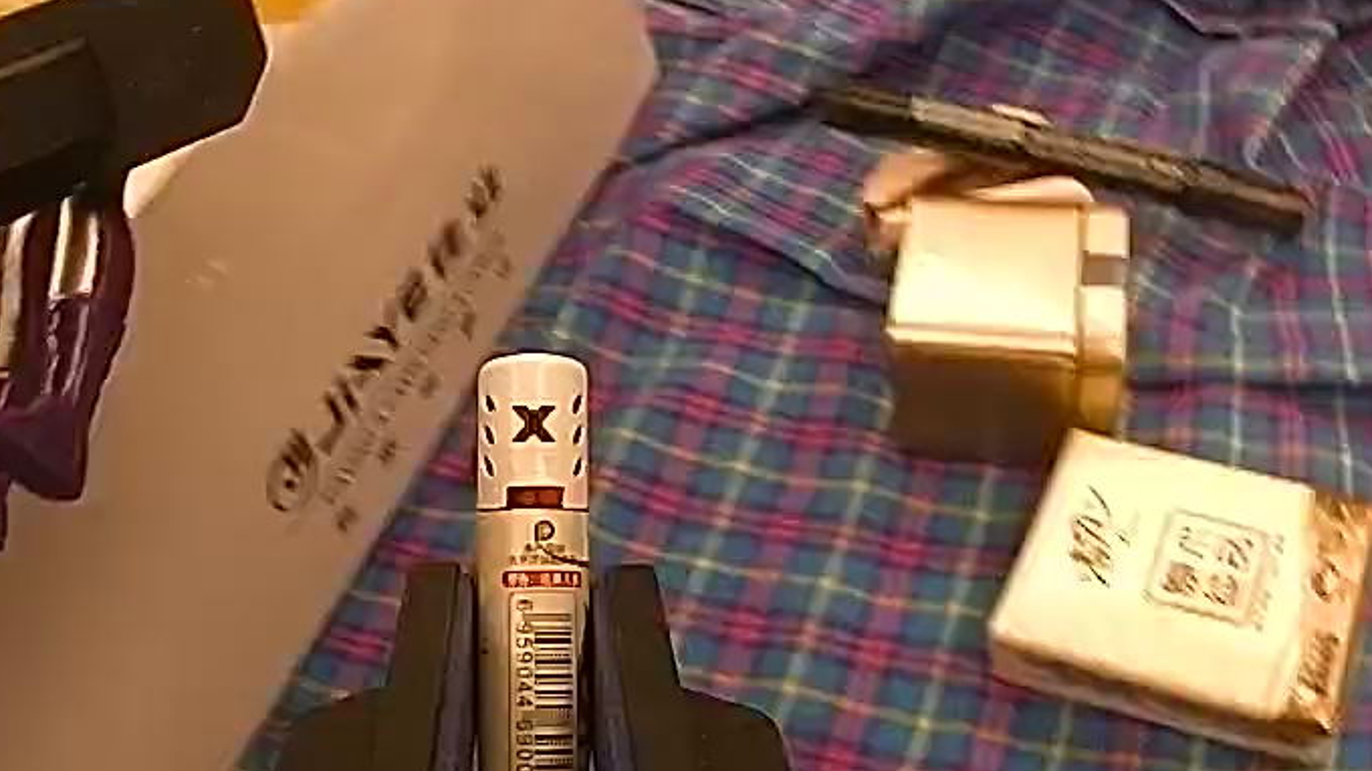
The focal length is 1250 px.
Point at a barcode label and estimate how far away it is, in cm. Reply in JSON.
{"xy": [535, 687], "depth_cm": 11.1}
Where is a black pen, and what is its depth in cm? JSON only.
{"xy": [1052, 146], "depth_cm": 29.5}
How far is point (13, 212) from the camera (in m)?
0.106
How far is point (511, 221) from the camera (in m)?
0.328
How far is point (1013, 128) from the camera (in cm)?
29.8
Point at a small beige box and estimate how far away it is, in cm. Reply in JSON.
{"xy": [1001, 313], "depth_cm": 24.7}
